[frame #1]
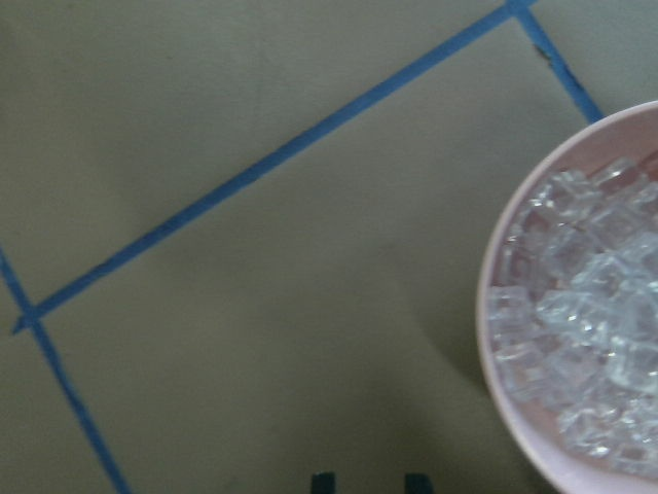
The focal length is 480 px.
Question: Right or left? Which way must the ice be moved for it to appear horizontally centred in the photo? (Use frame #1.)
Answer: Left

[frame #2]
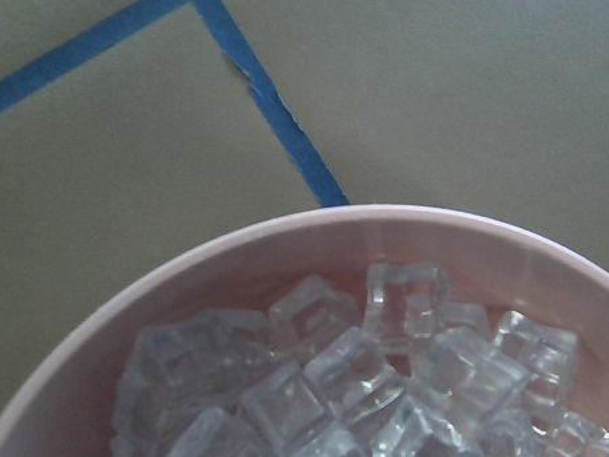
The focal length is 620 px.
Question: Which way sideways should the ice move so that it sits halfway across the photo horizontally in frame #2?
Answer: Left

